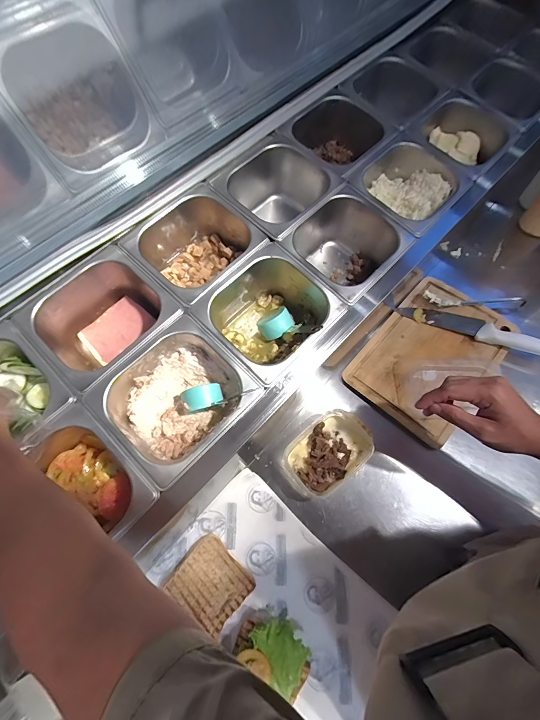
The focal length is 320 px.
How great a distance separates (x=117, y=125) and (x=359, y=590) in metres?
0.803

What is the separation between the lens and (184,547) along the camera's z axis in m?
0.476

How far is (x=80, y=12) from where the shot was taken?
16.16 inches

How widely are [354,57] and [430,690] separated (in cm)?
90.2

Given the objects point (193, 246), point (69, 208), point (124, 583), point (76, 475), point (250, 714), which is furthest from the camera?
point (193, 246)

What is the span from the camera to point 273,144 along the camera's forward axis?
54.3 cm

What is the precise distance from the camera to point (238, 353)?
0.435m

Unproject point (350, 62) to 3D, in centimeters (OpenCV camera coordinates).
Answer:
(16.4, -60.4, 64.8)

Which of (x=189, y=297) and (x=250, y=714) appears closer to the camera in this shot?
(x=250, y=714)

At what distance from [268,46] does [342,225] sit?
341mm

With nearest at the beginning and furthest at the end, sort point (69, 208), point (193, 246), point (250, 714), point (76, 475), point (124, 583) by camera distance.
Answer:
point (250, 714)
point (124, 583)
point (76, 475)
point (69, 208)
point (193, 246)

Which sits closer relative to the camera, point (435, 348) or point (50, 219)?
point (50, 219)

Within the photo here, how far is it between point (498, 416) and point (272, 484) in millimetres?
328

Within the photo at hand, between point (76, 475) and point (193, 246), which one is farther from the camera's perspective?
point (193, 246)

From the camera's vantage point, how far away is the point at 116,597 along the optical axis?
208 mm

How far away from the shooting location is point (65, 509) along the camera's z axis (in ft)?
0.913

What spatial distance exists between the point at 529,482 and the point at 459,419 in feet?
0.828

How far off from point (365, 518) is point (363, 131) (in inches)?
28.61

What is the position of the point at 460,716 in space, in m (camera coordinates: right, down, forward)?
(0.089, 0.165, 0.148)

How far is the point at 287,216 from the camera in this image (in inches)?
25.72

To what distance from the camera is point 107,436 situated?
0.393 meters

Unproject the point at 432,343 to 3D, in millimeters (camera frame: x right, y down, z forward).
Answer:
(295, -29, 578)

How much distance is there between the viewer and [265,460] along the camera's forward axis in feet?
1.748
